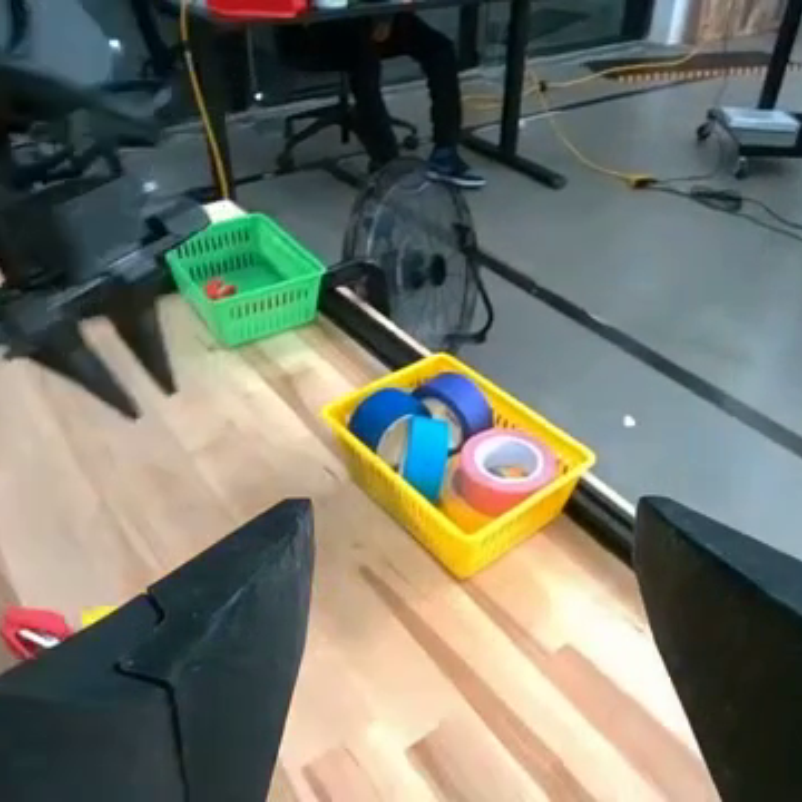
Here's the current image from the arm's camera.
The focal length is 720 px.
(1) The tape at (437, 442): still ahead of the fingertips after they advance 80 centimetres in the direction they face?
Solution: no
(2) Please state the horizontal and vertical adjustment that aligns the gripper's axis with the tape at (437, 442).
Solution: 0.2 centimetres right, 12.9 centimetres down
